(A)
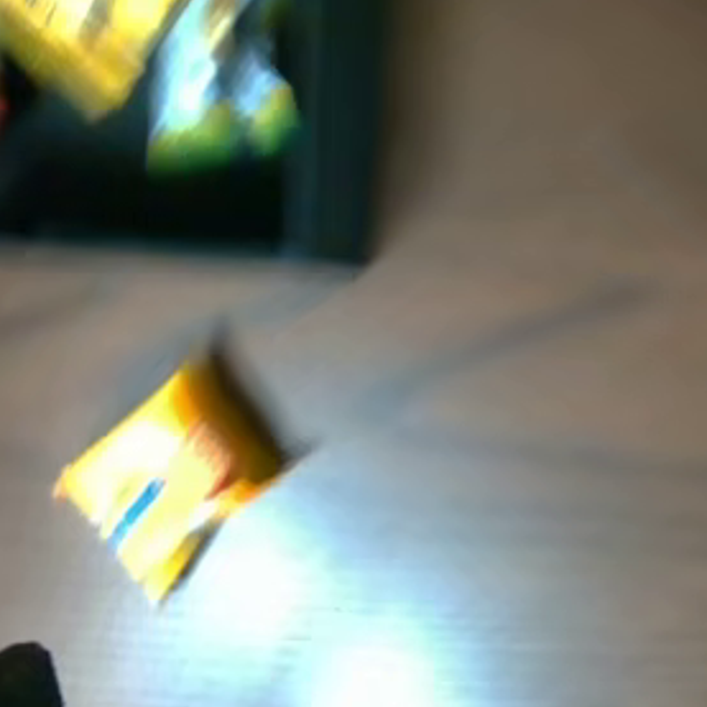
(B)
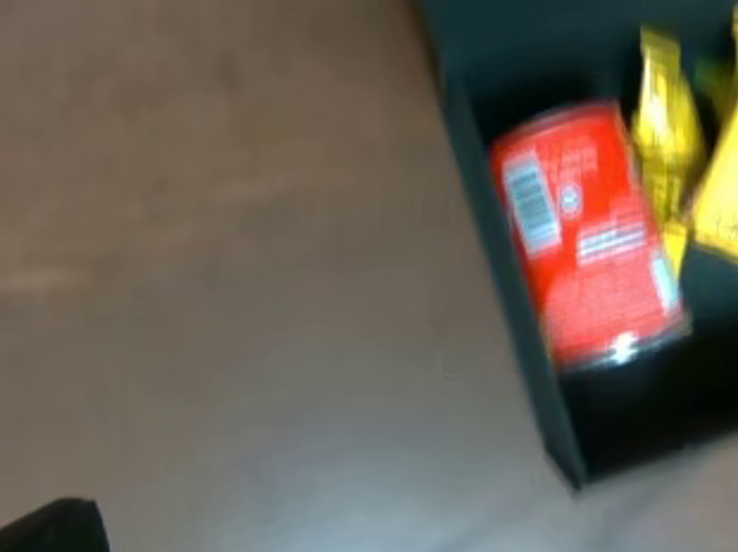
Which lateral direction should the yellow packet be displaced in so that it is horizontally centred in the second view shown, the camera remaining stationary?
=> Left.
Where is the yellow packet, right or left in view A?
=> Left.
